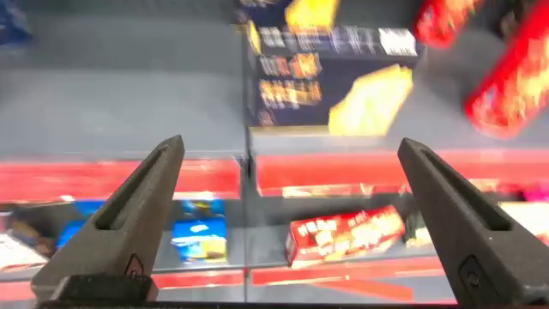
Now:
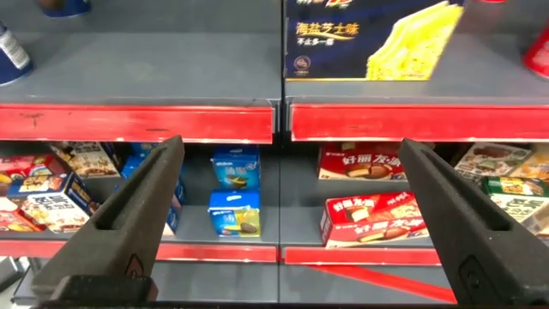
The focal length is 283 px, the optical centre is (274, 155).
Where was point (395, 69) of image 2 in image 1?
[354, 122]
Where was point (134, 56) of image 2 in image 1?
[86, 99]
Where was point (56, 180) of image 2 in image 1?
out of view
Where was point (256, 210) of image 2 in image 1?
[222, 239]
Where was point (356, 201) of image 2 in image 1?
[319, 223]
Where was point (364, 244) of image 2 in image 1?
[327, 261]
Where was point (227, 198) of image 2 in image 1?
[192, 228]
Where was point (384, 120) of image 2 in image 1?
[345, 170]
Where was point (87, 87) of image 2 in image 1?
[33, 139]
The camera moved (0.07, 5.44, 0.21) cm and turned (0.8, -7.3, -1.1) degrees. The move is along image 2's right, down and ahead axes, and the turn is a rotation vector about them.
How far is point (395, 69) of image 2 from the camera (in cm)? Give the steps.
In image 1: (354, 122)
Lens distortion: small
Without the rotation = (354, 122) rotated by (-0.8, 7.3, 1.1) degrees = (395, 127)
Disparity in y = 127 − 69 = 58 px
Pixels from centre = 127 − 155 = -28 px
Depth = (focal length × move down − pixels from centre × move ahead) ÷ disparity = (283 × 5.44 − (-28) × 0.21) ÷ 58 = (1539.52 − (-5.88)) ÷ 58 = 1545.4 ÷ 58 = 26.6 cm
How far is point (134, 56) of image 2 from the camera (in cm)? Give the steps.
In image 1: (86, 99)
Lens distortion: small
Without the rotation = (86, 99) rotated by (-0.8, 7.3, 1.1) degrees = (136, 104)
Disparity in y = 104 − 56 = 48 px
Pixels from centre = 104 − 155 = -51 px
Depth = (focal length × move down − pixels from centre × move ahead) ÷ disparity = (283 × 5.44 − (-51) × 0.21) ÷ 48 = (1539.52 − (-10.71)) ÷ 48 = 1550.23 ÷ 48 = 32.3 cm
